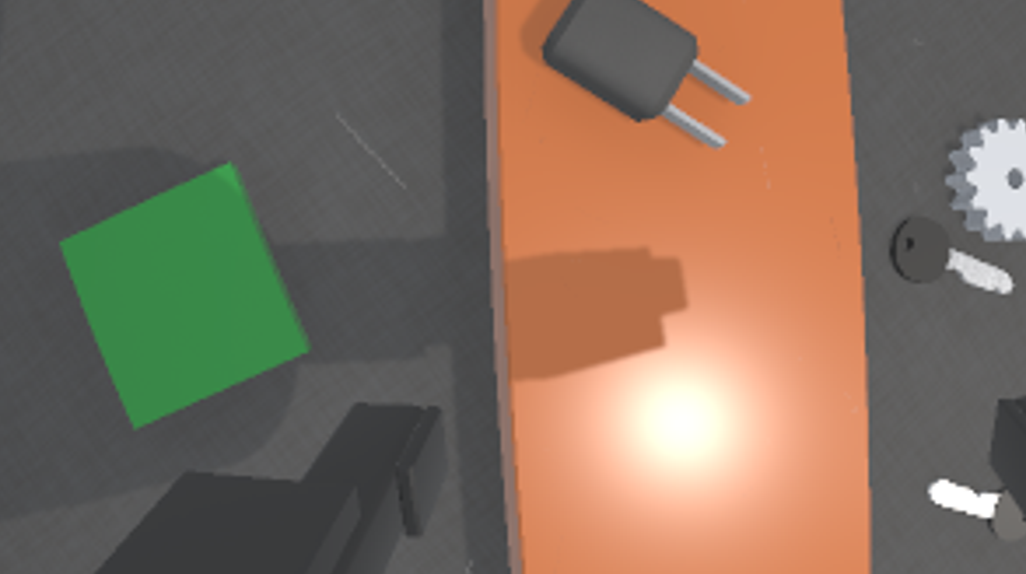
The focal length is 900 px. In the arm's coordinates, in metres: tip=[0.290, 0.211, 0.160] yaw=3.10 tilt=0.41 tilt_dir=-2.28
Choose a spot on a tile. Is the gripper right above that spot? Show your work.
Tile: pixel (183, 295)
Where the gripper would land: (598, 377)
Offset right in the picture ≈ -0.104 m
Offset up in the picture ≈ 0.018 m
Picture right, in the arm's axes = (cos(yaw), sin(yaw)) = (cos(3.10), sin(3.10)) = (-0.999, 0.042)
Picture up, in the arm's axes = (-sin(yaw), cos(yaw)) = (-0.042, -0.999)
Move = offset right · picture right + offset up · picture up = -0.104 · (-0.999, 0.042) + 0.018 · (-0.042, -0.999) = (0.103, -0.022) m
Goal = tip + move = (0.290, 0.211) + (0.103, -0.022) = (0.393, 0.189) m
Length of the move = √(0.103² + (-0.022)²) = 0.105 m
Lined up (within 0.02 m)? 0.105 ≥ 0.02, so no
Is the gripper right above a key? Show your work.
Key: pixel (940, 257)
Where the gripper would land: (598, 377)
Offset right in the picture ≈ 0.114 m
Offset up in the picture ≈ 0.030 m
Picture right, in the arm's axes = (cos(yaw), sin(yaw)) = (cos(3.10), sin(3.10)) = (-0.999, 0.042)
Picture up, in the arm's axes = (-sin(yaw), cos(yaw)) = (-0.042, -0.999)
Move = offset right · picture right + offset up · picture up = 0.114 · (-0.999, 0.042) + 0.030 · (-0.042, -0.999) = (-0.115, -0.025) m
Goal = tip + move = (0.290, 0.211) + (-0.115, -0.025) = (0.175, 0.186) m
Length of the move = √((-0.115)² + (-0.025)²) = 0.118 m
Lined up (within 0.02 m)? 0.118 ≥ 0.02, so no
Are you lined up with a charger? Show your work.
Charger: pixel (632, 57)
Where the gripper would land: (598, 377)
Offset right in the picture ≈ 0.004 m
Offset up in the picture ≈ 0.072 m
Picture right, in the arm's axes = (cos(yaw), sin(yaw)) = (cos(3.10), sin(3.10)) = (-0.999, 0.042)
Picture up, in the arm's axes = (-sin(yaw), cos(yaw)) = (-0.042, -0.999)
Move = offset right · picture right + offset up · picture up = 0.004 · (-0.999, 0.042) + 0.072 · (-0.042, -0.999) = (-0.007, -0.072) m
Goal = tip + move = (0.290, 0.211) + (-0.007, -0.072) = (0.283, 0.139) m
Length of the move = √((-0.007)² + (-0.072)²) = 0.072 m
Lined up (within 0.02 m)? 0.072 ≥ 0.02, so no
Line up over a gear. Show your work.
Gear: pixel (1003, 180)
Where the gripper would land: (598, 377)
Offset right in the picture ≈ 0.134 m
Offset up in the picture ≈ 0.054 m
Picture right, in the arm's axes = (cos(yaw), sin(yaw)) = (cos(3.10), sin(3.10)) = (-0.999, 0.042)
Picture up, in the arm's axes = (-sin(yaw), cos(yaw)) = (-0.042, -0.999)
Move = offset right · picture right + offset up · picture up = 0.134 · (-0.999, 0.042) + 0.054 · (-0.042, -0.999) = (-0.136, -0.048) m
Goal = tip + move = (0.290, 0.211) + (-0.136, -0.048) = (0.154, 0.163) m
Length of the move = √((-0.136)² + (-0.048)²) = 0.144 m
Lined up already (within 0.02 m)? 0.144 ≥ 0.02, so no
